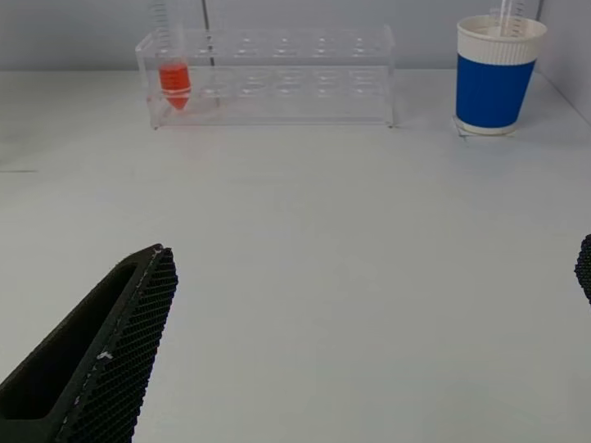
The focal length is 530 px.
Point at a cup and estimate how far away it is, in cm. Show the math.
Pixel: (497, 57)
Endpoints: (500, 134), (501, 36)
Size in pixels = √((501 - 500)² + (134 - 36)²) = 98 px
Real size ≈ 8.8 cm
Distance from the camera = focal length · real size / size in pixels = 530 · 8.8 / 98 = 47.6 cm
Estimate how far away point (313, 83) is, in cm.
54.1
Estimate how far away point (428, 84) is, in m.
0.611
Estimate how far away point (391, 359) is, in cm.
28.6
